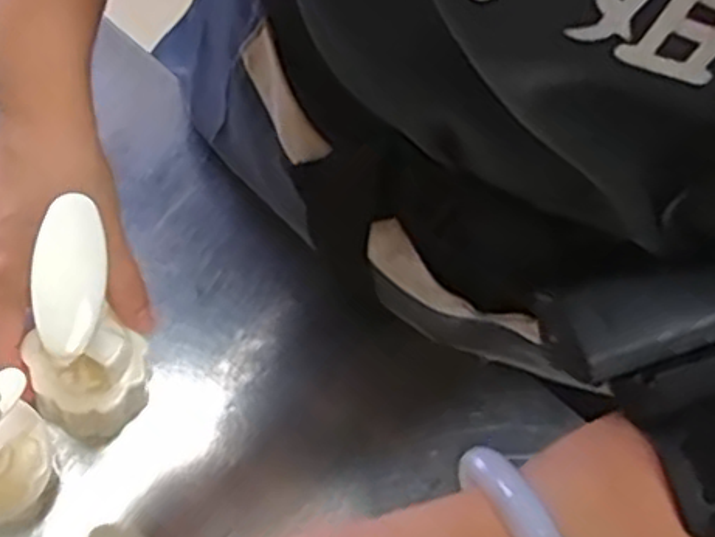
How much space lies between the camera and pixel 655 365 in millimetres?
304

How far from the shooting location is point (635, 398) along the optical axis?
304 millimetres

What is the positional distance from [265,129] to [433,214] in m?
0.098

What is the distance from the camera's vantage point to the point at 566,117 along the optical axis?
0.921 feet

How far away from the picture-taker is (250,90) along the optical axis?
1.387 ft

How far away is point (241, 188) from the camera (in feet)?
1.681

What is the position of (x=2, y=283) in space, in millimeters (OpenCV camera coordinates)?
(-157, 6, 362)

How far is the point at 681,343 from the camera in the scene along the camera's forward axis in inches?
11.93

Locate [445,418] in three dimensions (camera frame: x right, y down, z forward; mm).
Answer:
(42, 81, 492)

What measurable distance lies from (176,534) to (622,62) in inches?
12.13

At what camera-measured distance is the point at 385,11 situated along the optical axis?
0.950 feet

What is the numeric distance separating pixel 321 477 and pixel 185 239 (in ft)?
0.503

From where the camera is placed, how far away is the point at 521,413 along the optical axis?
50.0 centimetres

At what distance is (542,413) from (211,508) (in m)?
0.183

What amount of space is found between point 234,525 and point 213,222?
0.565ft

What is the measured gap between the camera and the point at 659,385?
0.302 meters

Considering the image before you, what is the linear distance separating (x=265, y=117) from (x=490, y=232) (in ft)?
0.401

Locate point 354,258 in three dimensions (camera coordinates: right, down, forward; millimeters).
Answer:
(-6, -5, 533)
